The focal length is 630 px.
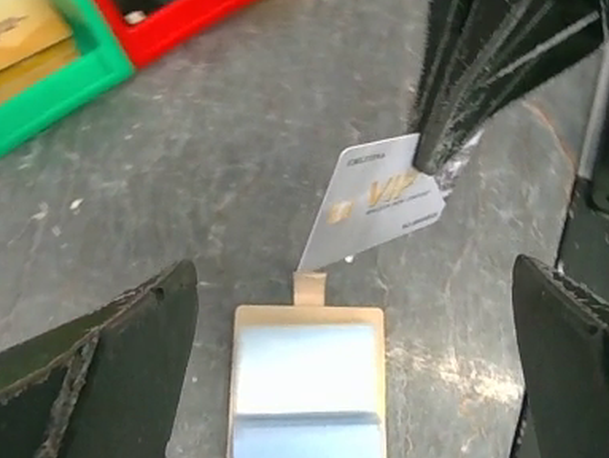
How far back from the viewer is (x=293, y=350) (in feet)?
1.418

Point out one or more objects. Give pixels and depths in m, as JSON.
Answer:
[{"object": "card", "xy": [376, 209], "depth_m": 0.227}, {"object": "holder", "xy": [307, 428], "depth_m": 0.414}]

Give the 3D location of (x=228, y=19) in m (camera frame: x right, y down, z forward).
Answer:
(-0.065, -0.179, 0.529)

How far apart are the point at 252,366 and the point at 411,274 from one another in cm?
13.2

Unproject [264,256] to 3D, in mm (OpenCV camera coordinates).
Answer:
(-28, 20, 462)

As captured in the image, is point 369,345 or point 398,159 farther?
point 369,345

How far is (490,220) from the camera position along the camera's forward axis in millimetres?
478

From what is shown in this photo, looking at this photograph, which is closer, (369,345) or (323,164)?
(369,345)

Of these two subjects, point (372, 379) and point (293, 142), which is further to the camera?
point (293, 142)

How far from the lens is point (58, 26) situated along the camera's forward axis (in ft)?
1.631

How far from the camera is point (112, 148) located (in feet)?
1.594

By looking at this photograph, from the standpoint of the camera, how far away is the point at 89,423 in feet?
0.306

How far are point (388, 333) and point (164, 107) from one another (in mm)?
247

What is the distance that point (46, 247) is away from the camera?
0.459 meters

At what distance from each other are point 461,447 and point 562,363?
343mm

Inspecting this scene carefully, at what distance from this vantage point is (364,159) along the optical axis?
0.202 metres

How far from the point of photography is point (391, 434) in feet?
1.396

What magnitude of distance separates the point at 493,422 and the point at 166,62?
373 millimetres
